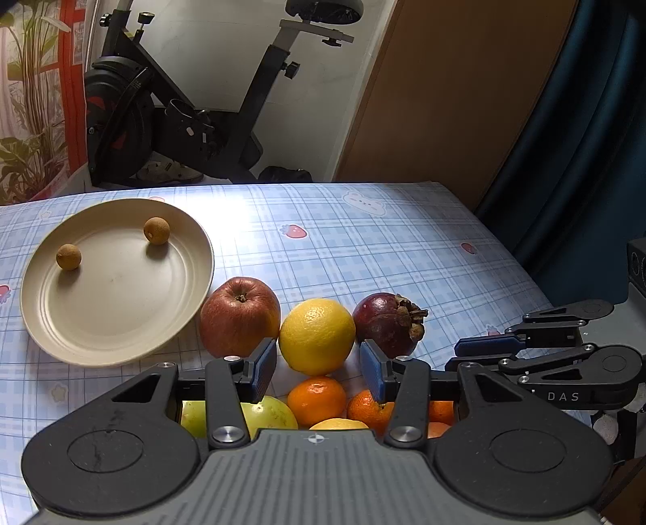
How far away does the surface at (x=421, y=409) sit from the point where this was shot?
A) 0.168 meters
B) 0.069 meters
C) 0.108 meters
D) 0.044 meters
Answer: B
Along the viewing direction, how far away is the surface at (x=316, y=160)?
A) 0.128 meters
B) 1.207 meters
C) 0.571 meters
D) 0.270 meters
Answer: B
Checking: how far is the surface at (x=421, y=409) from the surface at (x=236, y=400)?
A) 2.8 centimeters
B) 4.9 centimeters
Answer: B
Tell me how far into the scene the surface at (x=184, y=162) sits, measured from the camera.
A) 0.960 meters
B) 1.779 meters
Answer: A
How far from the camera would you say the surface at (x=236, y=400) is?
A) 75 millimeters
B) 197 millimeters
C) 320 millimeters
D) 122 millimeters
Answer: A
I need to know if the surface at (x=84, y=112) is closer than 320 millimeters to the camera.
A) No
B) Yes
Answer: A
